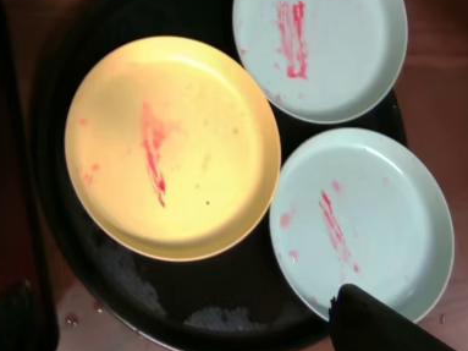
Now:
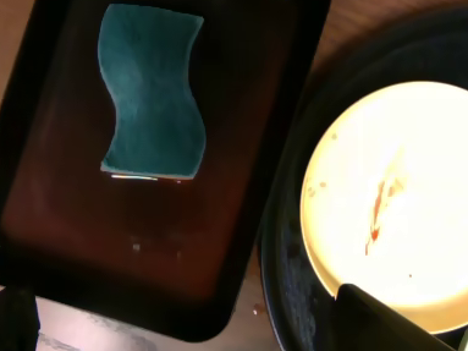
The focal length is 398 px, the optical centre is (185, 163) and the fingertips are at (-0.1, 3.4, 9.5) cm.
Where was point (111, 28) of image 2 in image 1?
out of view
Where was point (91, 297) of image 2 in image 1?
out of view
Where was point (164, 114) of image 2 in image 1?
out of view
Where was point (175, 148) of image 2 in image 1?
out of view
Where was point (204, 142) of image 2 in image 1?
out of view
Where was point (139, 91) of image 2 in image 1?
out of view
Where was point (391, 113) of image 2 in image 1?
[119, 76]
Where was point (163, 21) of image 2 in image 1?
out of view
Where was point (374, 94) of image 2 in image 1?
[93, 70]
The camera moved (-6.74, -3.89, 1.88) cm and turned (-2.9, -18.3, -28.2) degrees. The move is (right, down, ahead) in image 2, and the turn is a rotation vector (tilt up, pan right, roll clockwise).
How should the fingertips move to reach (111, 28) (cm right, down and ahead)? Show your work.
Match in image 1: out of view, so can't triangulate
Depth ≈ 26.9 cm
Right of the camera = (x − centre x) × depth / focal length = (111 − 185) × 26.9 / 398 = -5.0 cm
Down from the camera = (y − centre y) × depth / focal length = (28 − 163) × 26.9 / 398 = -9.1 cm
Offset = (right, down, depth) − fingertips = (-5.0, -9.1, 26.9) − (-0.1, 3.4, 9.5) = (-4.9, -12.5, 17.4) cm
Would the fingertips close on that exact spot? no
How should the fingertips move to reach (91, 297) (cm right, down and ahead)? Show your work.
Match in image 1: out of view, so can't triangulate
Depth ≈ 28.9 cm
Right of the camera = (x − centre x) × depth / focal length = (91 − 185) × 28.9 / 398 = -6.8 cm
Down from the camera = (y − centre y) × depth / focal length = (297 − 163) × 28.9 / 398 = 9.7 cm
Offset = (right, down, depth) − fingertips = (-6.8, 9.7, 28.9) − (-0.1, 3.4, 9.5) = (-6.7, 6.3, 19.4) cm
Would the fingertips close on that exact spot? no
